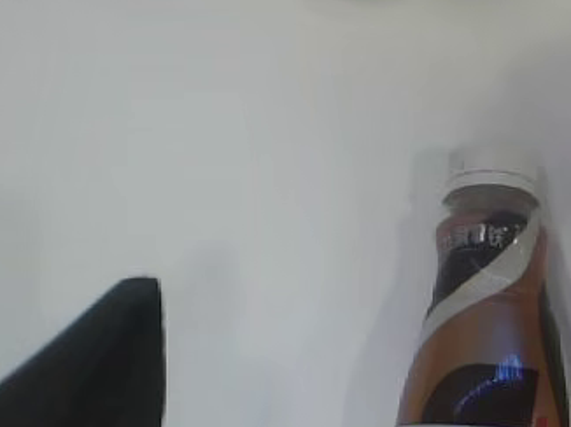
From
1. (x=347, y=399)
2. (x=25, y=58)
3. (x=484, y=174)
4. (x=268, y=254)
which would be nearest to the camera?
(x=484, y=174)

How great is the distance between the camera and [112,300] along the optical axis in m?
0.111

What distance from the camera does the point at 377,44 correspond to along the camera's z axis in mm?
348

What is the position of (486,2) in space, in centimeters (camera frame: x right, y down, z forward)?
(8.2, -8.6, 34.2)

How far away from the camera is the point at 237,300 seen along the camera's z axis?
0.332 meters

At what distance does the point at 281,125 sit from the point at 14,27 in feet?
0.449

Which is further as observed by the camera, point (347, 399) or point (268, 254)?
point (268, 254)

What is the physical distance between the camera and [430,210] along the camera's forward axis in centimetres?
32.4

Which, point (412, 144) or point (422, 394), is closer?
point (422, 394)

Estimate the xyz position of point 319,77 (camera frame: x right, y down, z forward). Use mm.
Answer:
(14, -56, 350)

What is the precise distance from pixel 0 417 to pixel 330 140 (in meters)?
0.262

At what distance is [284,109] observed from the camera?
350 millimetres

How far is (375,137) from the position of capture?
337 millimetres

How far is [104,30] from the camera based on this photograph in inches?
15.04

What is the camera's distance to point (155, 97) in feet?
1.201

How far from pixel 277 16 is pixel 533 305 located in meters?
0.168

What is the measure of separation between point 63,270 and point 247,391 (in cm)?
9.0

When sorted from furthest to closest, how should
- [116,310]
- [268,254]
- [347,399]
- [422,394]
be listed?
[268,254]
[347,399]
[422,394]
[116,310]

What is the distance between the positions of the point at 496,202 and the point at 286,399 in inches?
4.10

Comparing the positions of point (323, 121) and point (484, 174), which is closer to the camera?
point (484, 174)

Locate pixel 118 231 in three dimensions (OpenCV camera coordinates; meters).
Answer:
(-0.066, 0.007, 0.352)

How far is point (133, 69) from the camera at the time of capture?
37.2 centimetres

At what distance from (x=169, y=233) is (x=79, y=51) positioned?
9.7 cm
